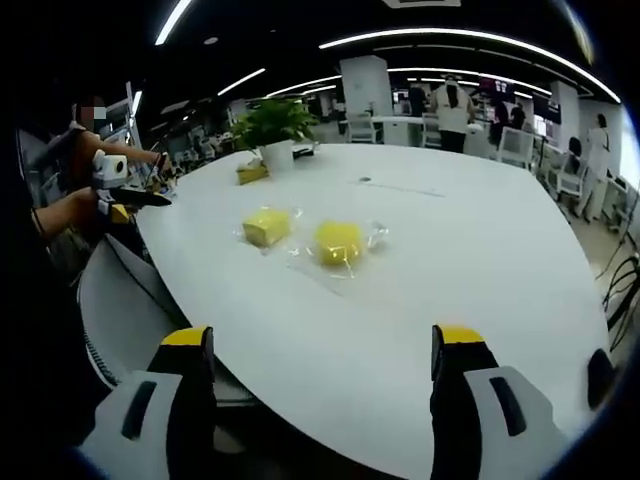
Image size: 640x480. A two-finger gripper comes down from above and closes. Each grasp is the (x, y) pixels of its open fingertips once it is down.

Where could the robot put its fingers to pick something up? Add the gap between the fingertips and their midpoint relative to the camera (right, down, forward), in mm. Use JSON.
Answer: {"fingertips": [[313, 248], [365, 242]], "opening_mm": 89, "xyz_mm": [31, 16, 358]}

